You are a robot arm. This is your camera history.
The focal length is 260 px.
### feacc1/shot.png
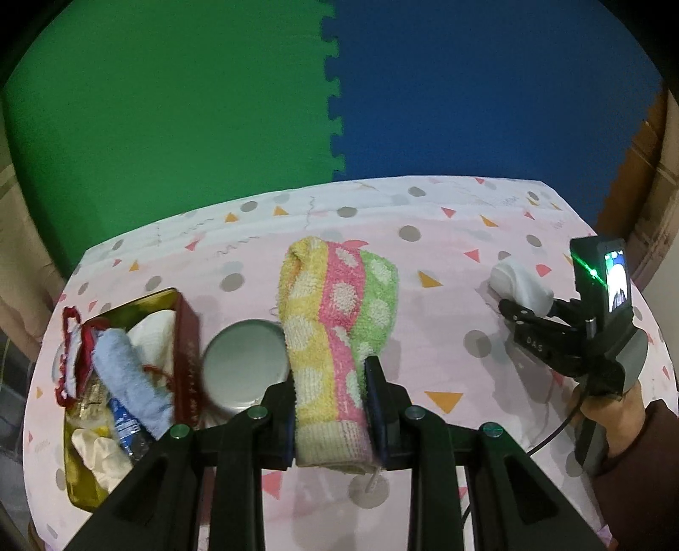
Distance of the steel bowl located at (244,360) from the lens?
197 millimetres
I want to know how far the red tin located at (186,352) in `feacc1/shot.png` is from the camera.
214 millimetres
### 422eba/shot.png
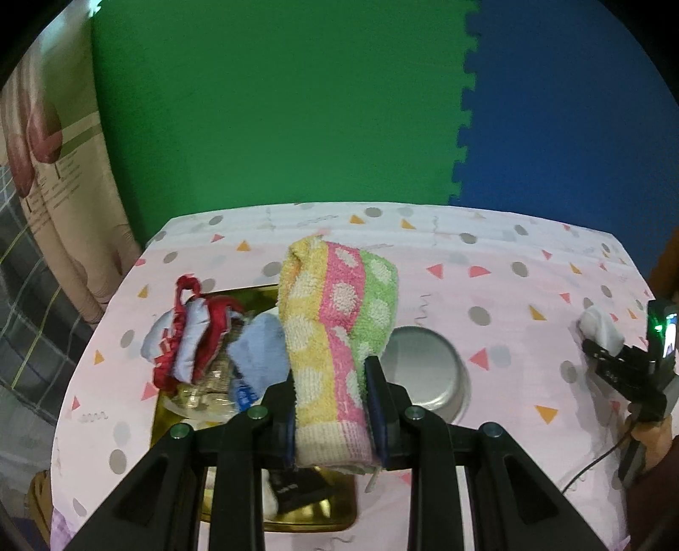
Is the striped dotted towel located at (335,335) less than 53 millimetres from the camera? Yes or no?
No
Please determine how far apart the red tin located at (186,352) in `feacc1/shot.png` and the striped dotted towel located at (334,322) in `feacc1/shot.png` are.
176 millimetres
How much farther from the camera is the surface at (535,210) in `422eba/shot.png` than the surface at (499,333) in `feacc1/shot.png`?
185 millimetres
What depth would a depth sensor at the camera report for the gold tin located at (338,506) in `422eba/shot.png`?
164 millimetres
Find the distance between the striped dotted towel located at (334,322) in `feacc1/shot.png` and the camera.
116 millimetres
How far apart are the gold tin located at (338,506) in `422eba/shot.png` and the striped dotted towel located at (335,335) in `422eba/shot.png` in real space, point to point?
170 millimetres
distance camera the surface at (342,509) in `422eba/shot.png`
162 millimetres
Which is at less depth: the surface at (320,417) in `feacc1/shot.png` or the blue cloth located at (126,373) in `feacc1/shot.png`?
The surface at (320,417) in `feacc1/shot.png`
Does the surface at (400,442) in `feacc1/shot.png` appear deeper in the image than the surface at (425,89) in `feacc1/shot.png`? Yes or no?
No
